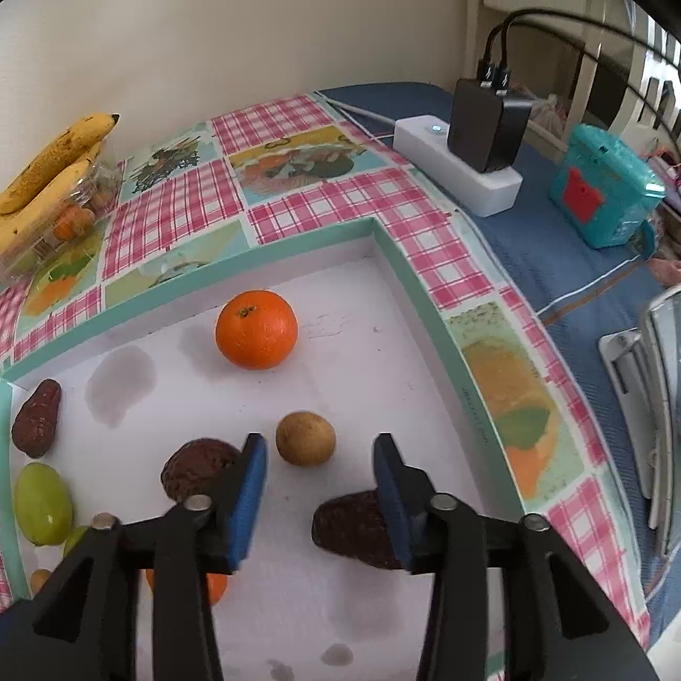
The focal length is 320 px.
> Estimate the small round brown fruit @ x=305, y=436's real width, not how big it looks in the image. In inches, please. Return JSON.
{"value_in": 1.0}
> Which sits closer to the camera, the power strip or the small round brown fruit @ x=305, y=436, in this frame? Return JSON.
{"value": "small round brown fruit"}
